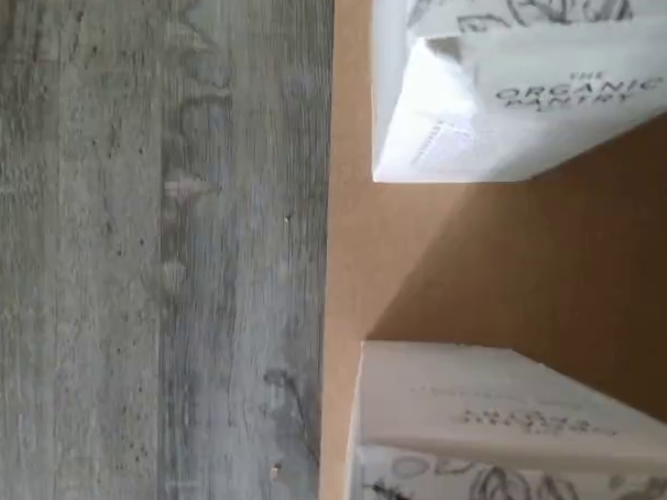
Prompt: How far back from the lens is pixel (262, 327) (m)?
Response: 0.360 metres, roughly.

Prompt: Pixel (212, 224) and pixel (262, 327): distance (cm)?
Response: It's about 6.2 centimetres.

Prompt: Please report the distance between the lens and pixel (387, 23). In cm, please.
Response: About 16.4 centimetres from the camera.

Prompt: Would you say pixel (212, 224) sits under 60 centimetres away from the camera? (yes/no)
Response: Yes

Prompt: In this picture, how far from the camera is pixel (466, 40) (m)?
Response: Pixel (466, 40) sits about 0.106 metres away.

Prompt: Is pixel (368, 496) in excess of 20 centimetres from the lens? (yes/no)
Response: No

